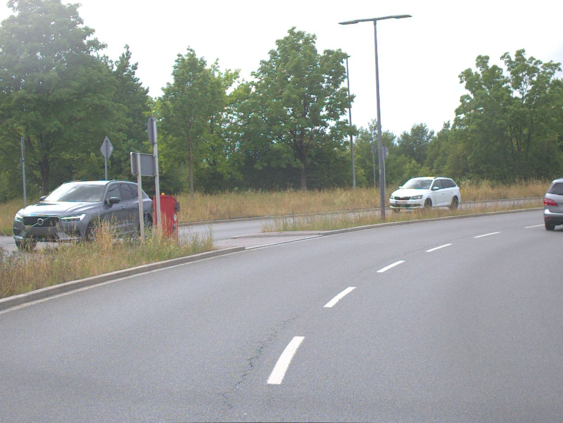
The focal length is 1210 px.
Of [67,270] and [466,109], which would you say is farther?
[466,109]

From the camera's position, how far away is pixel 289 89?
227 ft

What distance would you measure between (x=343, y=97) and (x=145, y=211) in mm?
47872

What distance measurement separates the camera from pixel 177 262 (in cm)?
2167

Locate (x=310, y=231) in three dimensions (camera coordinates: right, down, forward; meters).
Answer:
(0.79, 0.55, 32.89)

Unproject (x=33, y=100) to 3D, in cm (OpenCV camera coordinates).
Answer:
(-1244, -555, 6043)

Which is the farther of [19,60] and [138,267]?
[19,60]

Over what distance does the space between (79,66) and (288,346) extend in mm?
53556

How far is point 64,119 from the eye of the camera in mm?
61174

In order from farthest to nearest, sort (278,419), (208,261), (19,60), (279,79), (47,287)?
(279,79)
(19,60)
(208,261)
(47,287)
(278,419)

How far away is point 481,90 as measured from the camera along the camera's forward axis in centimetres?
7704

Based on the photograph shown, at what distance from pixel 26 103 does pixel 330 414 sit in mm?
54662

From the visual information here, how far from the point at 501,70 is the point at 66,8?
29.1 meters

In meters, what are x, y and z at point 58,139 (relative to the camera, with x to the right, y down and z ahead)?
(-11.58, -3.72, 62.59)

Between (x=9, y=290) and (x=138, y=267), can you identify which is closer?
(x=9, y=290)

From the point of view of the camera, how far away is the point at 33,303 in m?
15.2

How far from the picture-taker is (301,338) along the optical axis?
12153mm

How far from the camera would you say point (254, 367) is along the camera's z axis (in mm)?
10381

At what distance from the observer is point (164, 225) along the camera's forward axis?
26404mm

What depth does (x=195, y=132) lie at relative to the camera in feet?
204

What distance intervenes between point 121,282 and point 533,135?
194 feet

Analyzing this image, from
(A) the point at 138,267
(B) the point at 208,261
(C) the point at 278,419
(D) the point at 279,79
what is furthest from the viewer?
(D) the point at 279,79

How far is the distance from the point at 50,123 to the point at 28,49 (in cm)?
394
